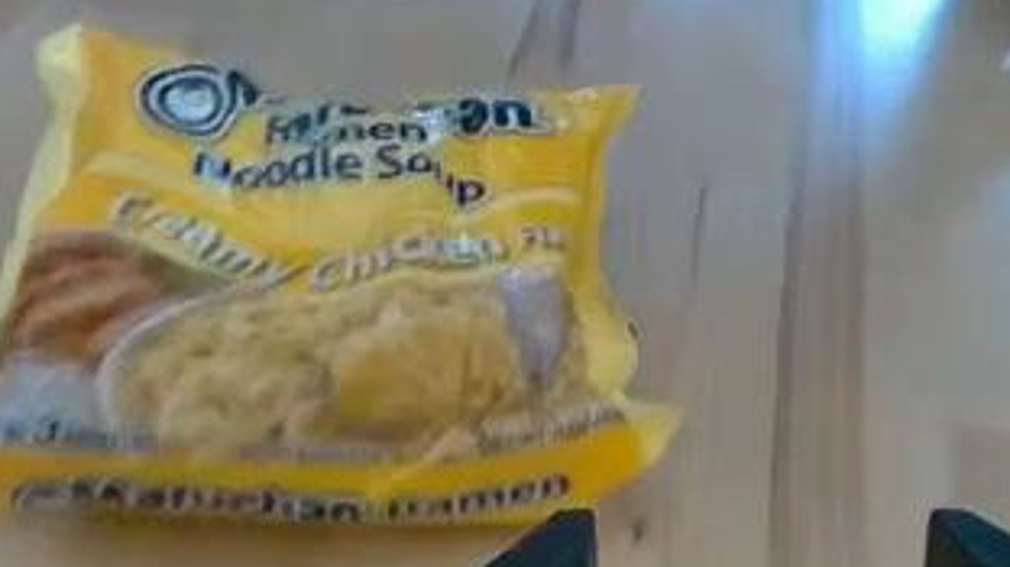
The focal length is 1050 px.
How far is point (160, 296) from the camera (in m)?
0.203
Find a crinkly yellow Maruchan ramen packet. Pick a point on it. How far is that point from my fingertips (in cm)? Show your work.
Where the fingertips would meet: pixel (757, 551), depth ~ 11.0 cm
Crinkly yellow Maruchan ramen packet: pixel (302, 338), depth ~ 20.3 cm
Ahead = object depth - fingertip depth = 20.3 - 11.0 = 9.3 cm
Right of the fingertips ~ -8.0 cm
Down from the fingertips ~ -2.5 cm
Straight-line distance = sqrt(ahead**2 + right**2 + down**2) = sqrt(9.3**2 + (-8.0)**2 + (-2.5)**2) = 12.5 cm
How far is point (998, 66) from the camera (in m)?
0.409
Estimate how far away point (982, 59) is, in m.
0.408
